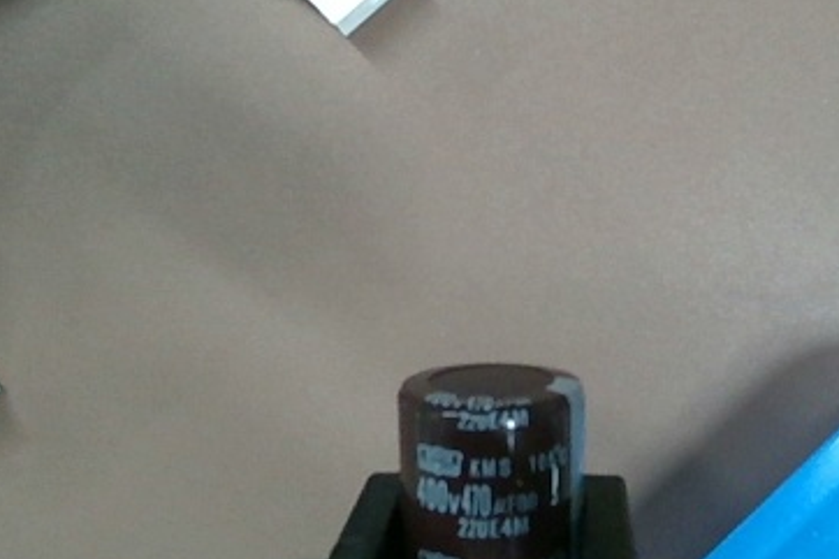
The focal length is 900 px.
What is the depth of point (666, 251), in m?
0.267
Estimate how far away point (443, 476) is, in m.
0.128
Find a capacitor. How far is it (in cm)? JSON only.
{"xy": [487, 430], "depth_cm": 12.6}
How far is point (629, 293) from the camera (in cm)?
26.8
